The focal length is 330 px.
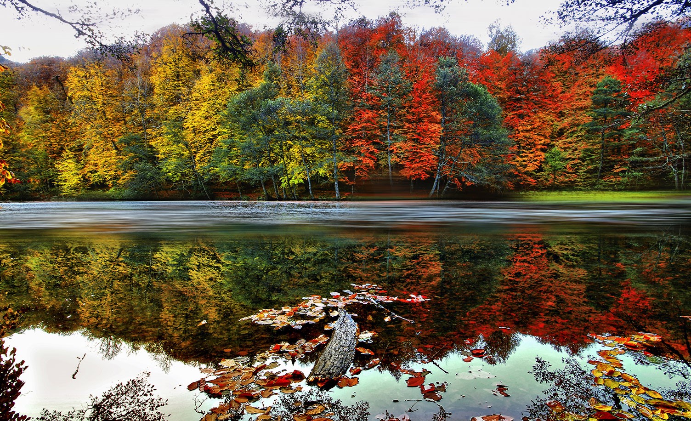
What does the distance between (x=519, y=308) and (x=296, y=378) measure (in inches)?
85.7

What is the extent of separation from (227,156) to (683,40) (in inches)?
1133

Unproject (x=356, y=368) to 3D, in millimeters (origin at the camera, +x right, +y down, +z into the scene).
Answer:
(69, 970, 2037)

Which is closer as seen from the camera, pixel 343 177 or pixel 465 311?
pixel 465 311

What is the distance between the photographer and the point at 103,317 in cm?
287

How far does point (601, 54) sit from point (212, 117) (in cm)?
3185

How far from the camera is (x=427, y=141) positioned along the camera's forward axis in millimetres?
28125

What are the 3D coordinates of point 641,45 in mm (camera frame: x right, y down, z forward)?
(8341, -4639, 9367)

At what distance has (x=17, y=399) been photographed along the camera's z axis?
1732 millimetres

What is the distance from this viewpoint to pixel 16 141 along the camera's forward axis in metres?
34.3

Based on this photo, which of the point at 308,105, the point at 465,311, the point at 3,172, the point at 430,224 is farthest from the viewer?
the point at 308,105

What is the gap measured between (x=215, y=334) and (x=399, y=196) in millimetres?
28565

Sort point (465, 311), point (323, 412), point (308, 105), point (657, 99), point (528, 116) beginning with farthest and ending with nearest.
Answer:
point (528, 116)
point (308, 105)
point (657, 99)
point (465, 311)
point (323, 412)

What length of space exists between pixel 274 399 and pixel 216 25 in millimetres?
9233

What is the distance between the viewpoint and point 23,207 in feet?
75.8

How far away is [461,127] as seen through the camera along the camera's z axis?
27.7 m

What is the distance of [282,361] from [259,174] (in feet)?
90.5

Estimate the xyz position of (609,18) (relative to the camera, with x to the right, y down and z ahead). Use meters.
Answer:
(6.86, -4.98, 8.63)

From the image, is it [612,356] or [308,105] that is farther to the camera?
[308,105]

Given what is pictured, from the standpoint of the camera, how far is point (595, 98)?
29.4 meters

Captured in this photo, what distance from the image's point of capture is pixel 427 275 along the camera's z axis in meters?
4.21

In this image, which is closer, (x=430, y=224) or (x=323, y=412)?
(x=323, y=412)

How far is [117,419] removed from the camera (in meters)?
1.64
